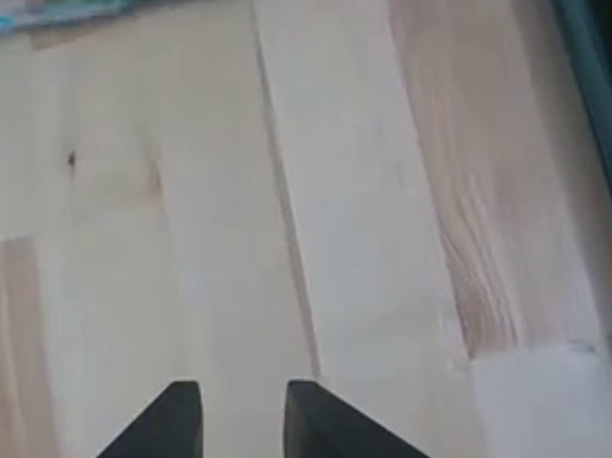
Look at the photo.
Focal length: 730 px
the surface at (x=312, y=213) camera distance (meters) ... 0.248
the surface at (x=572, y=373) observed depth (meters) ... 0.224
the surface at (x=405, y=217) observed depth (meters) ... 0.243
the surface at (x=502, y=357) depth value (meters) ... 0.227
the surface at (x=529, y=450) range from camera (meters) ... 0.220
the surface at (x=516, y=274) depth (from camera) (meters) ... 0.233
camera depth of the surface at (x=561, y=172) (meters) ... 0.239
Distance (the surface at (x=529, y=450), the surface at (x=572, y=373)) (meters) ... 0.025
